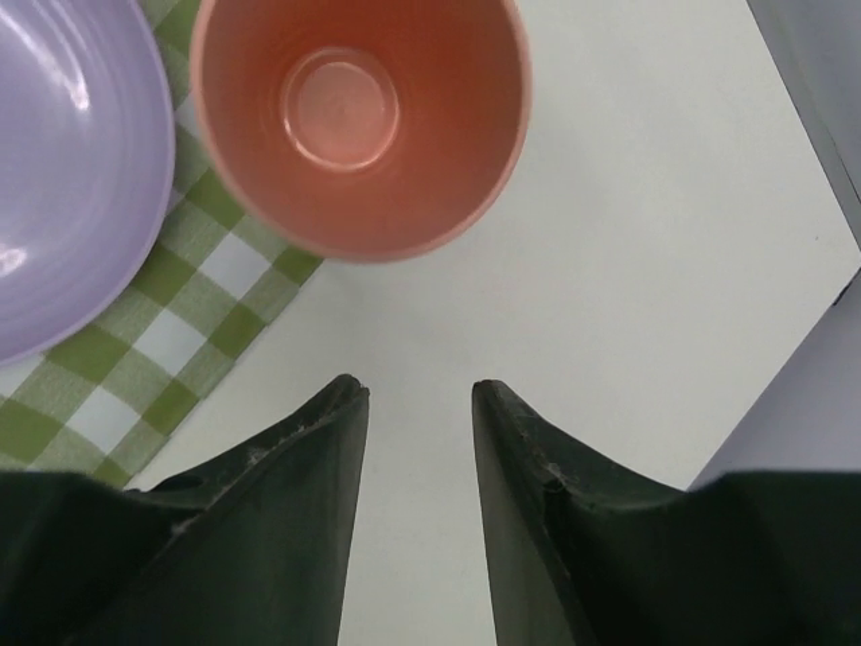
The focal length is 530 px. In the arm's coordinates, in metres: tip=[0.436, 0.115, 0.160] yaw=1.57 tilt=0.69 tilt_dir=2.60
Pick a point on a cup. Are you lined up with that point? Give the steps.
Cup: at (357, 121)
Where the gripper would land, going straight down: (315, 280)
Offset right in the image ≈ 0.022 m
Offset up in the image ≈ 0.078 m
Image right, in the arm's axes = (cos(yaw), sin(yaw)) = (cos(1.57), sin(1.57)) = (0.001, 1.000)
Image up, in the arm's axes = (-sin(yaw), cos(yaw)) = (-1.000, 0.001)
Move = offset right × image right + offset up × image up = 0.022 × (0.001, 1.000) + 0.078 × (-1.000, 0.001) = (-0.078, 0.022) m
Goal = tip + move = (0.436, 0.115) + (-0.078, 0.022) = (0.358, 0.137) m
Length of the move = √((-0.078)² + 0.022²) = 0.081 m
Lined up (within 0.02 m)? 0.081 ≥ 0.02, so no
